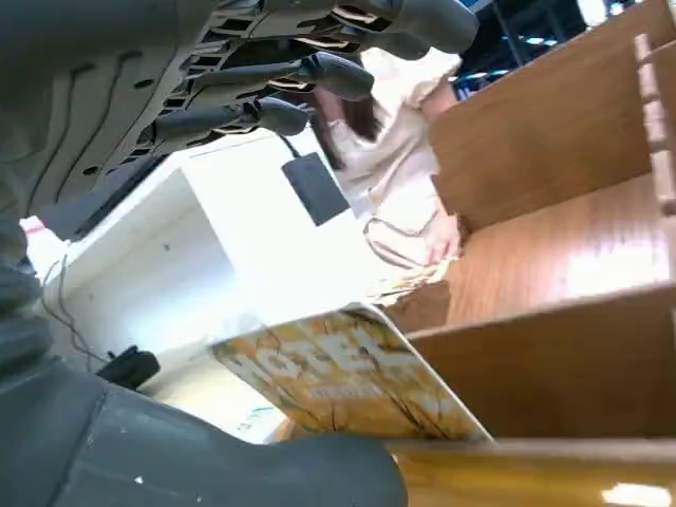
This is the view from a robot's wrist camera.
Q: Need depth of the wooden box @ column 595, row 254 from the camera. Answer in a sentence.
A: I'd estimate 16.0 cm.
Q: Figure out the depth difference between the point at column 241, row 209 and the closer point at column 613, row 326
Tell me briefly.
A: By about 41.0 cm.
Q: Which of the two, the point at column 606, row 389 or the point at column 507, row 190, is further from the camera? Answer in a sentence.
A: That would be the point at column 507, row 190.
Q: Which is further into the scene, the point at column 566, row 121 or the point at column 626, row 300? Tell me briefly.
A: the point at column 566, row 121
